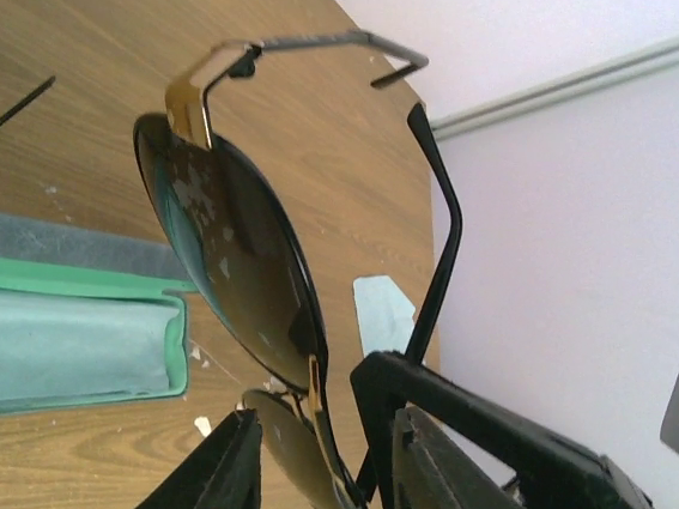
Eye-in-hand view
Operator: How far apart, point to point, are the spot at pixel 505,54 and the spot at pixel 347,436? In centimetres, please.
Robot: 55.5 centimetres
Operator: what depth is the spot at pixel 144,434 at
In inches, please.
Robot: 11.2 inches
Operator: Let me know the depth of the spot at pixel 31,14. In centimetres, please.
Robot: 27.2 centimetres
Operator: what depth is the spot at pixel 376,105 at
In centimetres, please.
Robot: 63.3 centimetres
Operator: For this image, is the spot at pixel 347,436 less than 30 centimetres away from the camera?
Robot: No
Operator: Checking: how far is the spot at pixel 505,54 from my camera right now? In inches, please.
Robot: 26.5 inches
